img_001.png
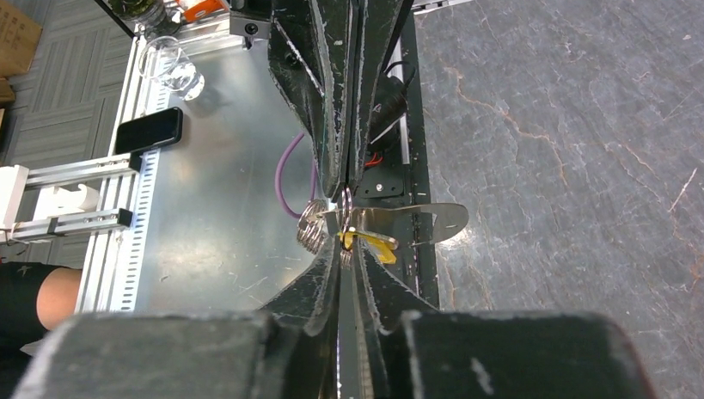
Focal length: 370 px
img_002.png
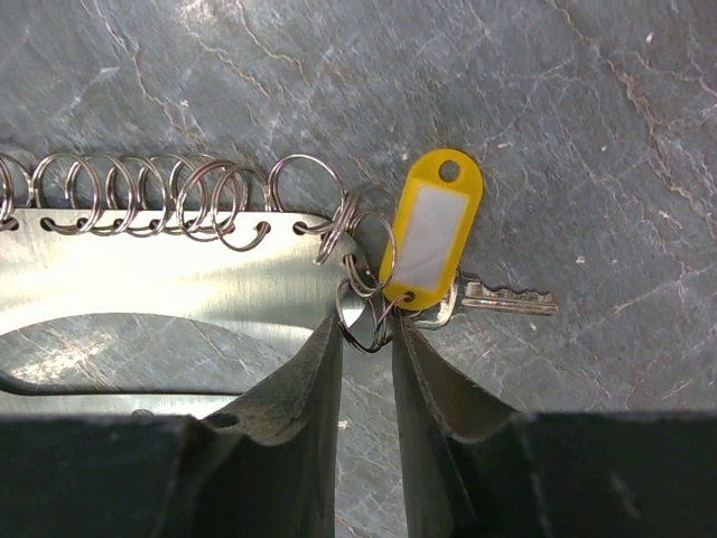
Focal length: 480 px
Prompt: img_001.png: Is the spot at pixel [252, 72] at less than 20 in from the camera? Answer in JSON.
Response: {"answer": false}

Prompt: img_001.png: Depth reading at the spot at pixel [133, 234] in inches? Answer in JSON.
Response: {"answer_in": 25.8}

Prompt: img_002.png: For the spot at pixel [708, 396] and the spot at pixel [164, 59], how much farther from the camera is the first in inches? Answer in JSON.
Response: {"answer_in": 1.7}

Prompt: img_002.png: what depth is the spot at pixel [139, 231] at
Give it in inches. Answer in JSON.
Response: {"answer_in": 5.6}

